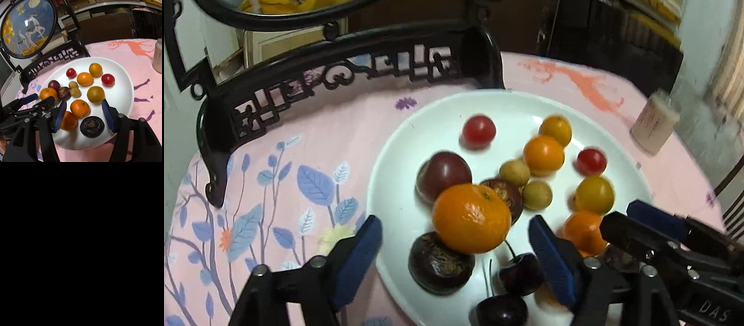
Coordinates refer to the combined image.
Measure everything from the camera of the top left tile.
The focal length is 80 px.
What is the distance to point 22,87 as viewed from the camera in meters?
0.39

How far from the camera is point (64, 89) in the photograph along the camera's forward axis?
0.645ft

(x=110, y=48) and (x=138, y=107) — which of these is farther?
(x=110, y=48)

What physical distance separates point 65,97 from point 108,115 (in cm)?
12.4

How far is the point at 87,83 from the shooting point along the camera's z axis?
0.19 m

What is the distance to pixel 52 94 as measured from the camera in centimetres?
17.2

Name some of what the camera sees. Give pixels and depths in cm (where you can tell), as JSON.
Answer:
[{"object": "pink tablecloth", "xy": [154, 93]}, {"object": "black carved stand", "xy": [28, 28]}, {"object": "tangerine", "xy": [48, 93], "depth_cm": 17.0}, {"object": "mangosteen", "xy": [92, 126], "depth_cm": 10.8}, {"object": "white plate", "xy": [123, 87], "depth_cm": 14.4}]

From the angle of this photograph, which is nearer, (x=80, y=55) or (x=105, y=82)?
(x=105, y=82)

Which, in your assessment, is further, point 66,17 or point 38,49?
point 66,17

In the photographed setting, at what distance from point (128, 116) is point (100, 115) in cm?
5.9

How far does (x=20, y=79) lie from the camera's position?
1.050ft

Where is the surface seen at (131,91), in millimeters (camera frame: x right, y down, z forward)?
(91, 19, 117)

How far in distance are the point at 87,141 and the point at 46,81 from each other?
220 millimetres

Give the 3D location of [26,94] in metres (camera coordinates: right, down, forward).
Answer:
(-0.293, 0.070, 0.329)

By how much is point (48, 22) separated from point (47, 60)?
0.571 feet

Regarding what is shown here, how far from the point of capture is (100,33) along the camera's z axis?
30.78 inches

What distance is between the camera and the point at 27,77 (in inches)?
14.17

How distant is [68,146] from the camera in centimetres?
9.7
